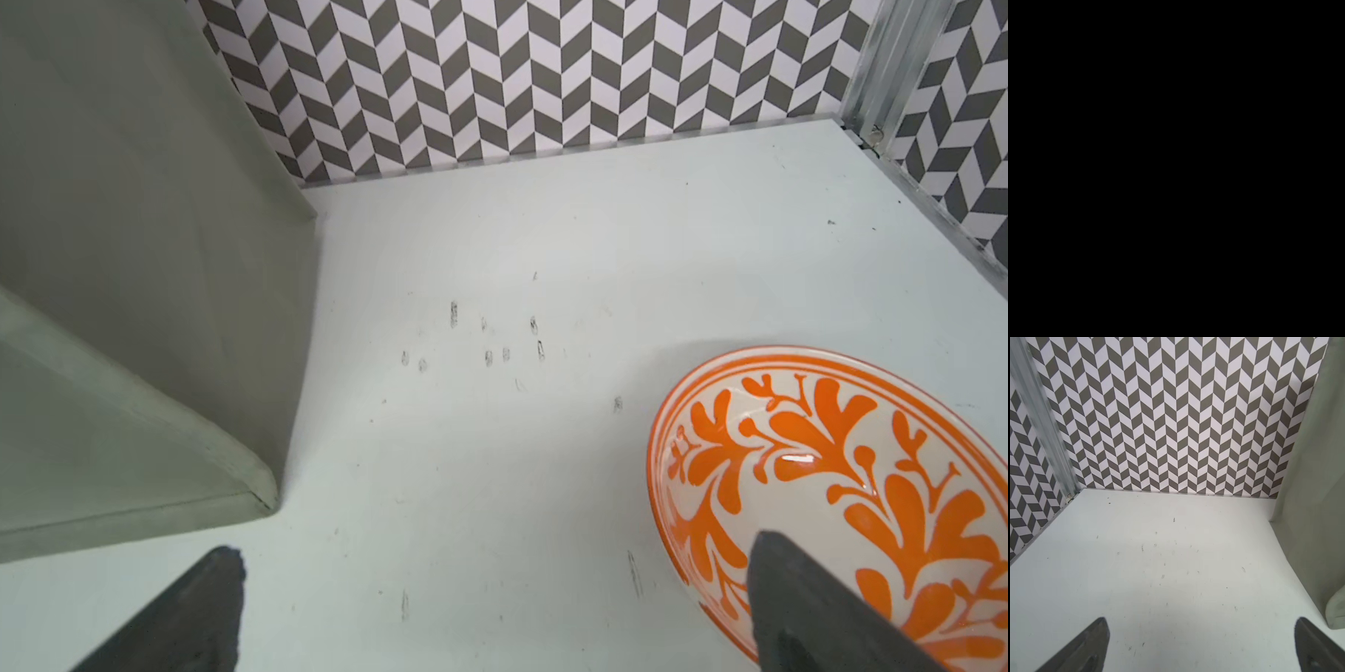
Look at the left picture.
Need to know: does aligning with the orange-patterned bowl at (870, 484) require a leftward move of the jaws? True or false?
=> False.
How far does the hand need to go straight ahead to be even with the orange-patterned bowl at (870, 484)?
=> It's 8.7 cm.
